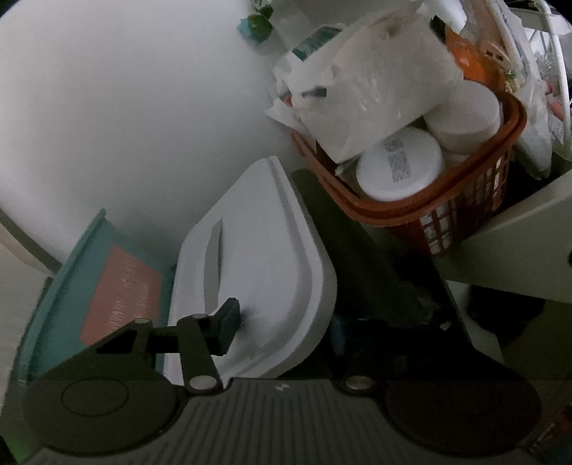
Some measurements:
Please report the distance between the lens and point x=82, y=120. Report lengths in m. 0.292
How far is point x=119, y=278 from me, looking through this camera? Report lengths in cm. 26.3
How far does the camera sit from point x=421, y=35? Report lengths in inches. 3.3
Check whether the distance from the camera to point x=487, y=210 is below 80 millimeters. no
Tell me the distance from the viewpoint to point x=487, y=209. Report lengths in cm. 14.2
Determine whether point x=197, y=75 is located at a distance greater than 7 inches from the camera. yes
